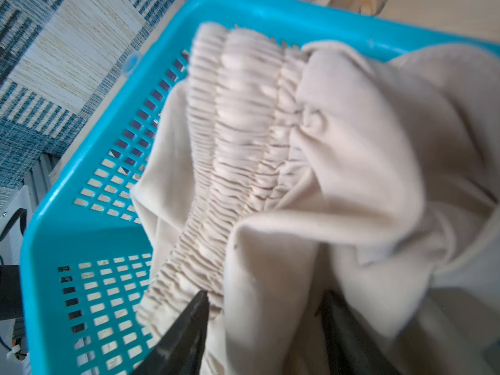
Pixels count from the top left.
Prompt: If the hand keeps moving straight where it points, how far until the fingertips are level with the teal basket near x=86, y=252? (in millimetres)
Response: 87 millimetres.

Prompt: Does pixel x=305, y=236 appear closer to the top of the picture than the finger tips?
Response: Yes.

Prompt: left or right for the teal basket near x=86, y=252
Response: Left.

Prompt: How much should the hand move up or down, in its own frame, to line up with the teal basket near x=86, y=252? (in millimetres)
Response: 52 millimetres down.

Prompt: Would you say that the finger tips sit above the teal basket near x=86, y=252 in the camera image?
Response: No.

